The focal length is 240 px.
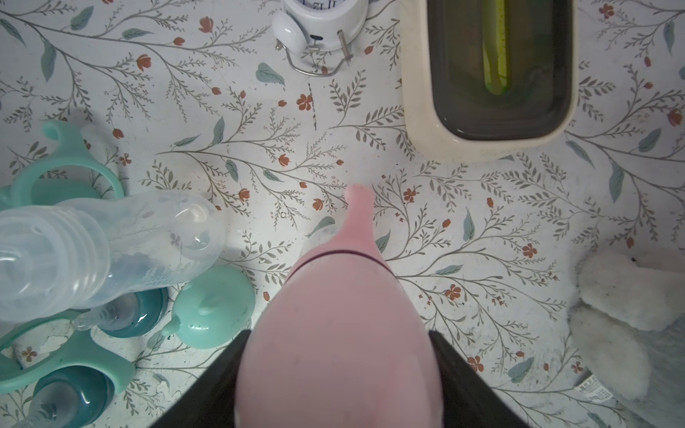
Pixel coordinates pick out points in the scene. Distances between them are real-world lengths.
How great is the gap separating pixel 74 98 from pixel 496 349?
51.3cm

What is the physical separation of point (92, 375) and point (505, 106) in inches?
17.55

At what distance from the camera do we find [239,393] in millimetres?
69

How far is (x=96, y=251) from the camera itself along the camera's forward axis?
123 mm

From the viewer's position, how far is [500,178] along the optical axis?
0.835 ft

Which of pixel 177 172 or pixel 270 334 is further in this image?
pixel 177 172

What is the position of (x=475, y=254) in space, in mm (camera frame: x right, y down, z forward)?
(145, 45, 255)

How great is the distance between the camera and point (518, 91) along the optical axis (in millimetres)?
187

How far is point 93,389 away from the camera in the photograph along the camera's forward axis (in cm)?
23.8

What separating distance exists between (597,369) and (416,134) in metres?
0.28

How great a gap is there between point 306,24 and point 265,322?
238 mm

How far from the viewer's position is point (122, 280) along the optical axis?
0.456ft

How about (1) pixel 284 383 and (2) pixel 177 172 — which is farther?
(2) pixel 177 172

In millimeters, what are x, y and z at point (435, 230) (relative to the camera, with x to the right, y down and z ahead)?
(101, 20, 255)

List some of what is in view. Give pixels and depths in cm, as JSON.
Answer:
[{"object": "cream box", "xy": [497, 74], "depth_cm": 18.8}]

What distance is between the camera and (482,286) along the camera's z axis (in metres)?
0.26

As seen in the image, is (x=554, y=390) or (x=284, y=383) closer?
(x=284, y=383)

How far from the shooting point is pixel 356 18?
229 mm
